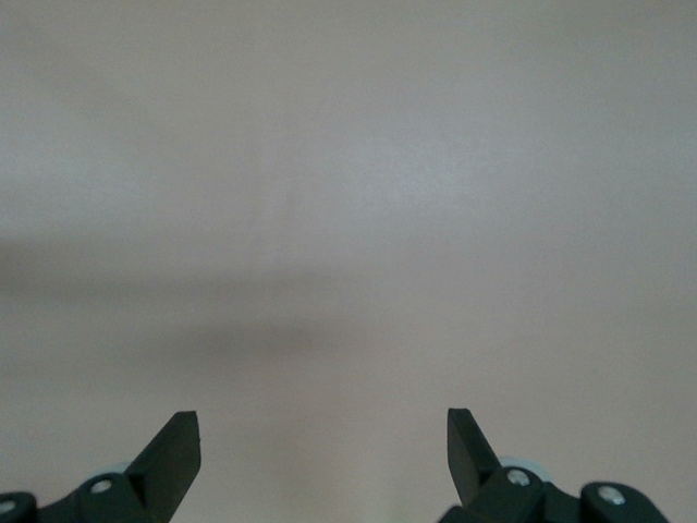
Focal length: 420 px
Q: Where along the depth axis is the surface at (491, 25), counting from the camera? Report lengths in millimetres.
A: I'd estimate 595 millimetres.
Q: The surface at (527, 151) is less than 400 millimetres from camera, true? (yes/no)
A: No
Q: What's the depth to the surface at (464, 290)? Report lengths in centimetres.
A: About 64.1 centimetres.
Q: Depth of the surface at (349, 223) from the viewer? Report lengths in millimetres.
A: Roughly 632 millimetres.
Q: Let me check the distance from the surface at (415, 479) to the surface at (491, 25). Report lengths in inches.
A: Around 27.6 inches, point to point.
